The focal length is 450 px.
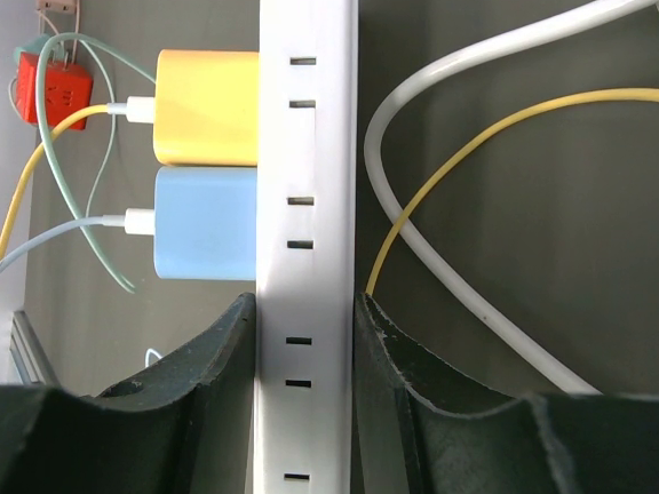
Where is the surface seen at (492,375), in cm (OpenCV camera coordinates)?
(5.8, 4.6, 16.2)

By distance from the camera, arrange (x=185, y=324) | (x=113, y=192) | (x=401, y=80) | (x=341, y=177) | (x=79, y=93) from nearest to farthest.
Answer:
(x=341, y=177) → (x=401, y=80) → (x=185, y=324) → (x=113, y=192) → (x=79, y=93)

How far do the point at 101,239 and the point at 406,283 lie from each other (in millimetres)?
377

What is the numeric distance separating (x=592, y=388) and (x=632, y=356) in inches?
0.59

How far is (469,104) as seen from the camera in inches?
6.58

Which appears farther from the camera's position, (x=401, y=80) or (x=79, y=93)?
(x=79, y=93)

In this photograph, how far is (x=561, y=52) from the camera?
145 mm

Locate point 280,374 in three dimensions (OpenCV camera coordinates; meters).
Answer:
(-0.015, 0.038, 0.134)

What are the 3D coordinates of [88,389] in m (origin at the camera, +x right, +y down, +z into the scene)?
(-0.267, 0.158, 0.487)

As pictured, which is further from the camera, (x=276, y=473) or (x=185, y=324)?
(x=185, y=324)

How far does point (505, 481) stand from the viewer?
40 mm

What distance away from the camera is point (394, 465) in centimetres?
7.2

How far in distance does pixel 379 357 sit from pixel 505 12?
0.13m

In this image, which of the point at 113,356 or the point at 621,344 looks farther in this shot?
the point at 113,356

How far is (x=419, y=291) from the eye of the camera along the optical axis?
0.18 metres

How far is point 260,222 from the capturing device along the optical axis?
133mm

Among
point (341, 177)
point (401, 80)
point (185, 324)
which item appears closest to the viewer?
point (341, 177)

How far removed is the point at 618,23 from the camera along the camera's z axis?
0.13 m

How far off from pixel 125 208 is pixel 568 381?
1.254 ft

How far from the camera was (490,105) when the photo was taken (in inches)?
6.36

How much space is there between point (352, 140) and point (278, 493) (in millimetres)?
109

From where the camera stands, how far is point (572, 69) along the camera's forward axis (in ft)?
0.47

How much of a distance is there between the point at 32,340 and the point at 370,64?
72.2 cm
